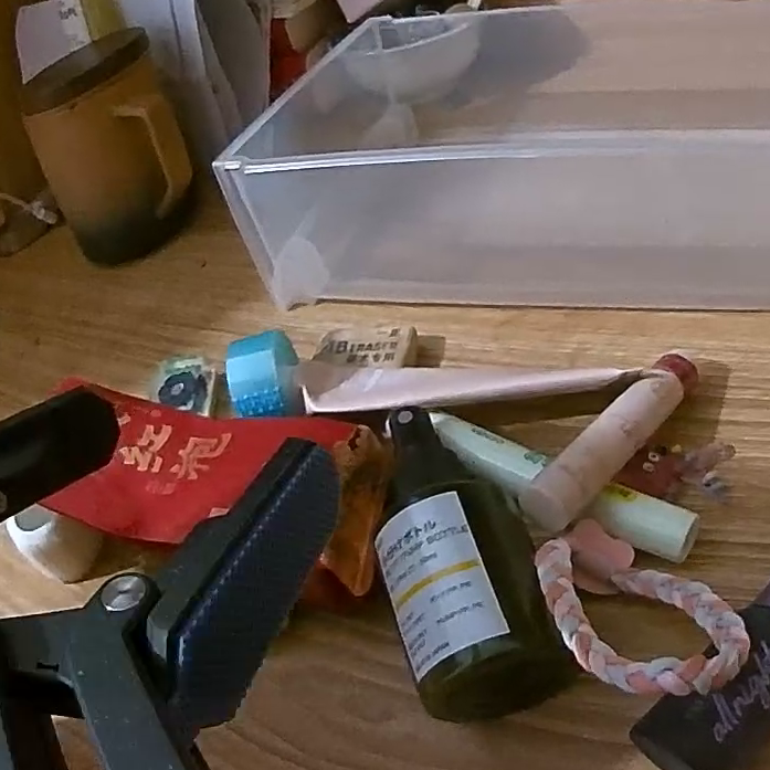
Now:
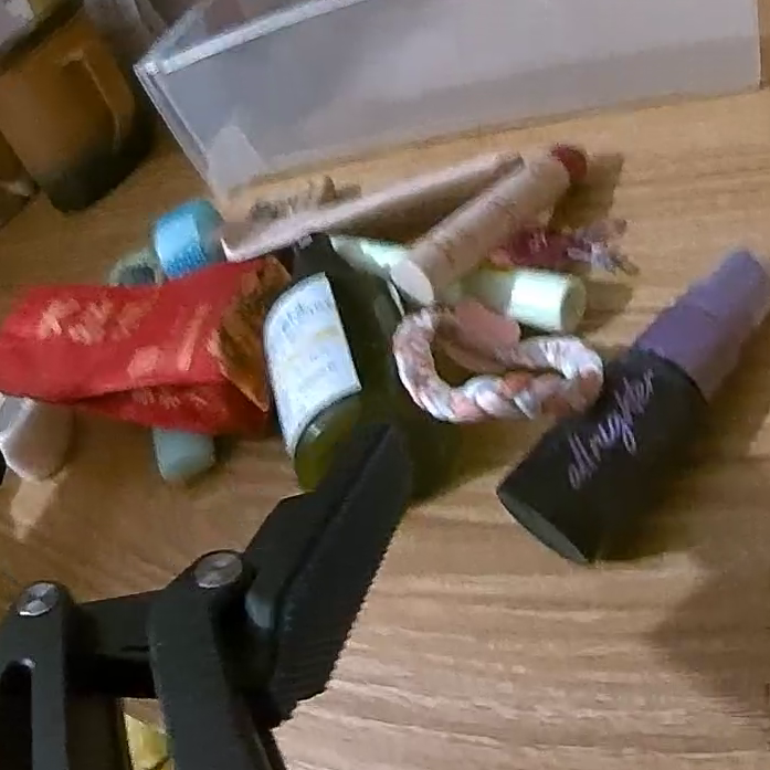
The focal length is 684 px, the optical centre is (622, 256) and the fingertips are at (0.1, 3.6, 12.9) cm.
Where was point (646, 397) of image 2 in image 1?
out of view
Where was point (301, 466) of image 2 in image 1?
[431, 692]
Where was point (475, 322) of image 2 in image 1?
[593, 544]
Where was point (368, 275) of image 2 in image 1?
[483, 479]
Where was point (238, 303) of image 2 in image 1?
[334, 477]
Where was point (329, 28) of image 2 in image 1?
[430, 167]
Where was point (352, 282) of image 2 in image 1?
[474, 492]
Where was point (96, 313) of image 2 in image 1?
[154, 437]
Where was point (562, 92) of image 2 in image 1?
[669, 283]
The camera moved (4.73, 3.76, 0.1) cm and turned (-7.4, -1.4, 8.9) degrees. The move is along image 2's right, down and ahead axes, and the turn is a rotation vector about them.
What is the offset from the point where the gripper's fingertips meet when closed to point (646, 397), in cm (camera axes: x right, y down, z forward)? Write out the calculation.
In image 1: out of view, so can't triangulate
Depth ≈ 14.0 cm
Right of the camera = (x - centre x) * depth / focal length = (646 - 622) * 14.0 / 684 = 0.5 cm
Down from the camera = (y - centre y) * depth / focal length = (397 - 256) * 14.0 / 684 = 2.9 cm
Offset = (right, down, depth) - fingertips = (0.5, 2.9, 14.0) - (0.1, 3.6, 12.9) = (0.4, -0.7, 1.1) cm
If I closed now, would that point be between the fingertips? maybe
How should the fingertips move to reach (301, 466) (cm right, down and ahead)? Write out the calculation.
In image 1: (431, 692)
Lens distortion: too large to triangulate
Depth ≈ 13.6 cm
Right of the camera ≈ -7.2 cm
Down from the camera ≈ 4.7 cm
Offset = (right, down, depth) - fingertips = (-7.2, 4.7, 13.6) - (0.1, 3.6, 12.9) = (-7.3, 1.1, 0.7) cm
If I closed now, would that point be between the fingertips? no
